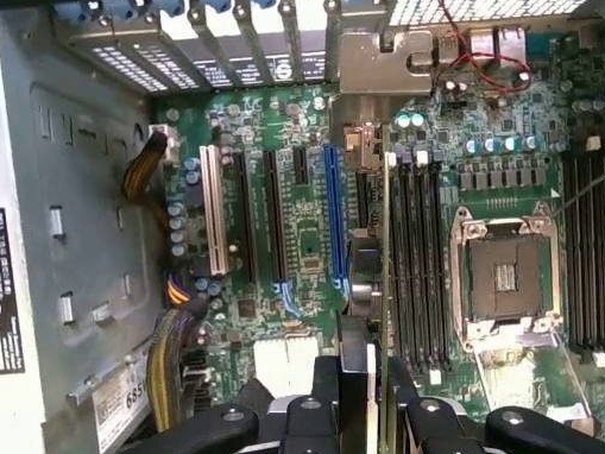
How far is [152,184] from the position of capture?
0.31 m

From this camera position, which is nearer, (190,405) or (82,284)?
(82,284)

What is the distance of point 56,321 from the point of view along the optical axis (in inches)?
7.87

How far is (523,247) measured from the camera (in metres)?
0.32

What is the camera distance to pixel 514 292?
1.043ft

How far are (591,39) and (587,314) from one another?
183mm

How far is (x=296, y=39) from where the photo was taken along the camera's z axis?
241mm

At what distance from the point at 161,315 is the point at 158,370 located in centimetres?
2.9

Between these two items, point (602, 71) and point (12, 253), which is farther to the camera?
point (602, 71)

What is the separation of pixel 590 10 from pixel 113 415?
35.2 cm

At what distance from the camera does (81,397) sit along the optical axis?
207mm

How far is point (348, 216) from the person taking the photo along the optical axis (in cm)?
32.3

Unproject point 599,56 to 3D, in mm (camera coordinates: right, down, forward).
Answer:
(204, -117, 313)

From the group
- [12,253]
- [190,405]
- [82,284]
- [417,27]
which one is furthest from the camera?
[190,405]

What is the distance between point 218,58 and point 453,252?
0.640ft

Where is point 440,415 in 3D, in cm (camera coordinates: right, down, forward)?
(3.1, 4.3, 10.3)

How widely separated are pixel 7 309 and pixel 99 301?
2.26 inches

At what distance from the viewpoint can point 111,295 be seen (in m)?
0.25

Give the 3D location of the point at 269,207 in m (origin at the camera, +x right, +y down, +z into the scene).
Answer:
(-0.022, -0.013, 0.321)

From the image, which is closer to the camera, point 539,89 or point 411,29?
point 411,29

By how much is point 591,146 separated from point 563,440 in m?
0.27

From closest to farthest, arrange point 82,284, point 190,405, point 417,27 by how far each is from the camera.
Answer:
point 82,284
point 417,27
point 190,405

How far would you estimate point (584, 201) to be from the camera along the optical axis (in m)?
0.31
